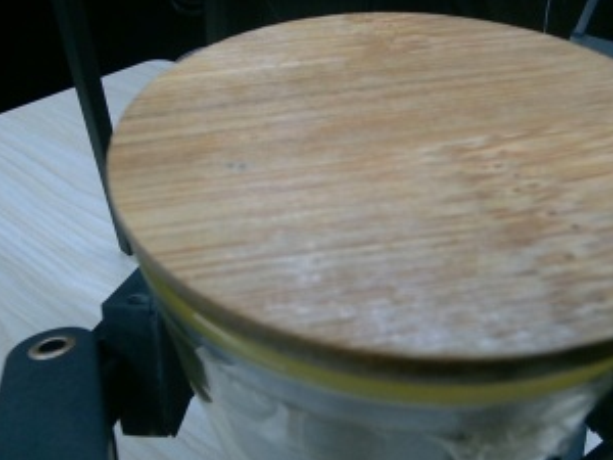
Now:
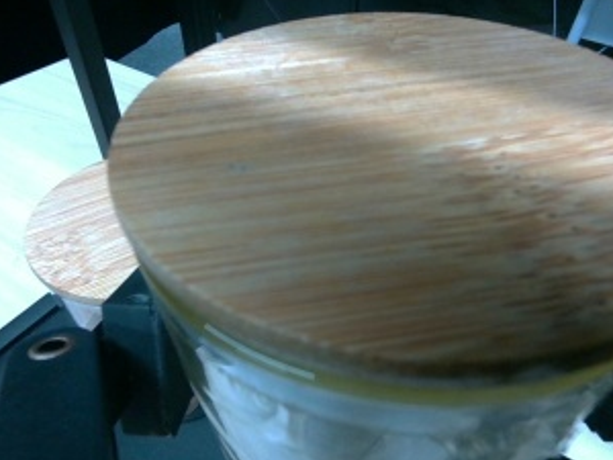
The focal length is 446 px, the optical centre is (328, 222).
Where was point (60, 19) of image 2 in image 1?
[209, 20]
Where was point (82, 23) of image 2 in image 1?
[221, 23]
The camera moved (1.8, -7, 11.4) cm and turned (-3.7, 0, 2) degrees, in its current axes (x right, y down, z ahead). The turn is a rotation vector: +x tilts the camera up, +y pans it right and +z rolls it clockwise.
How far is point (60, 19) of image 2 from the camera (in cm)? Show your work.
In image 1: (209, 20)
Lens distortion: small
Without the rotation = (209, 20) rotated by (3.7, 0, -2) degrees = (197, -11)
Disparity in x = 197 − 60 = 137 px
Pixels from centre = 197 − 328 = -131 px
Depth = (focal length × move right − pixels from centre × move ahead) / disparity = (446 × 1.8 − (-131) × 11.4) / 137 = (802.8 − (-1493.4)) / 137 = 2296.2 / 137 = 16.8 cm
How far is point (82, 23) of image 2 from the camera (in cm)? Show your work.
In image 1: (221, 23)
Lens distortion: small
Without the rotation = (221, 23) rotated by (3.7, 0, -2) degrees = (210, -9)
Disparity in x = 210 − 82 = 128 px
Pixels from centre = 210 − 328 = -118 px
Depth = (focal length × move right − pixels from centre × move ahead) / disparity = (446 × 1.8 − (-118) × 11.4) / 128 = (802.8 − (-1345.2)) / 128 = 2148 / 128 = 16.8 cm
